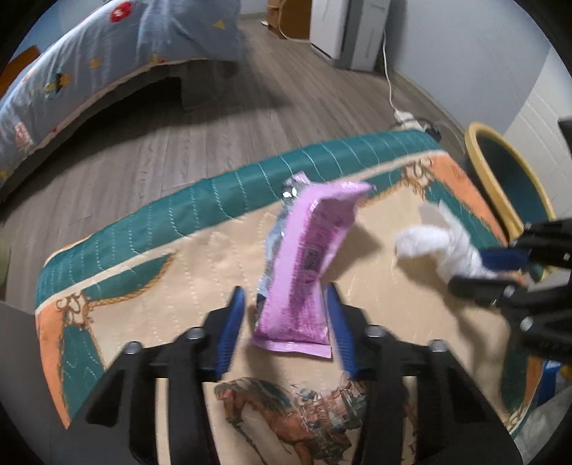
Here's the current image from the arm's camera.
The purple snack wrapper at (307, 272) sits 4.9 inches from the camera.
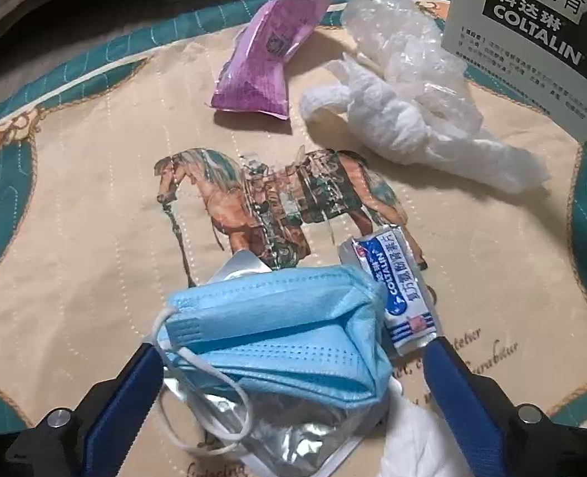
The foil blister pack at (294, 446) sits 4.6 inches from the camera.
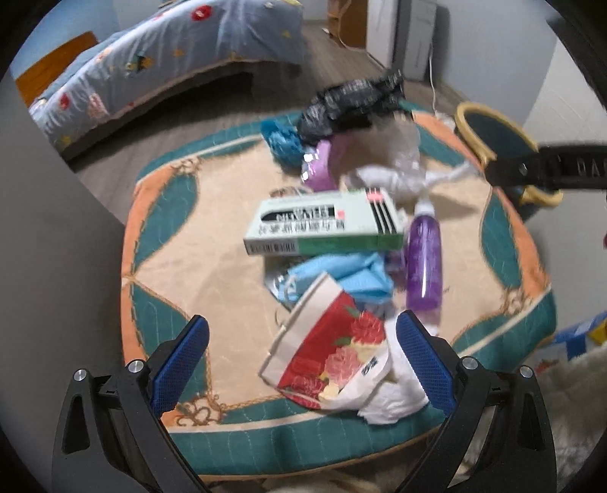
The red floral paper packet at (326, 357) sits 5.7 inches from the camera.
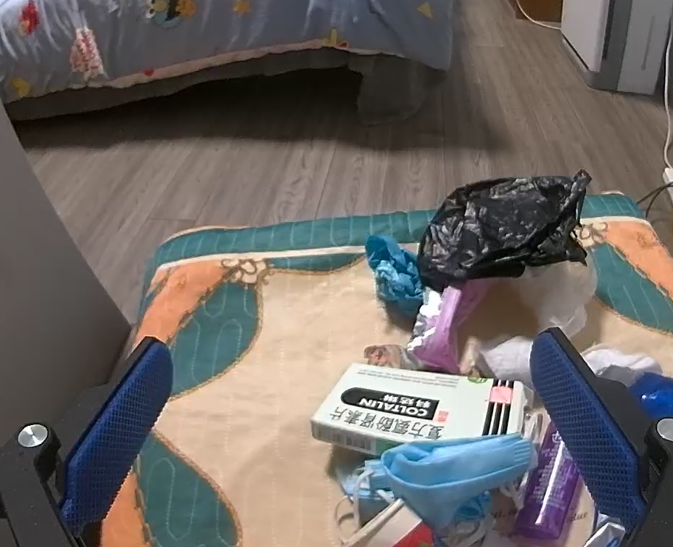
The black plastic bag at (502, 225) sits 12.8 inches from the camera.
